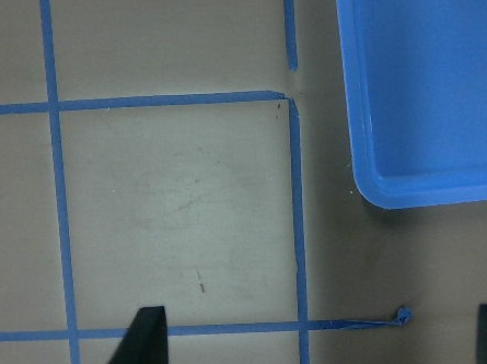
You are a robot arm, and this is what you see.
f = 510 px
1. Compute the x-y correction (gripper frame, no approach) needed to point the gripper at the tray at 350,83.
It's 0.048 m right and 0.066 m up in the gripper's frame.
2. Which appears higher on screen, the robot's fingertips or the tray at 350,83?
In the photo, the tray at 350,83 appears higher than the robot's fingertips.
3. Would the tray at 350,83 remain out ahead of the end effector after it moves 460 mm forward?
no
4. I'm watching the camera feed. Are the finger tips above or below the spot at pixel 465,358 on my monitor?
The finger tips appear above the spot at pixel 465,358 in the photo.
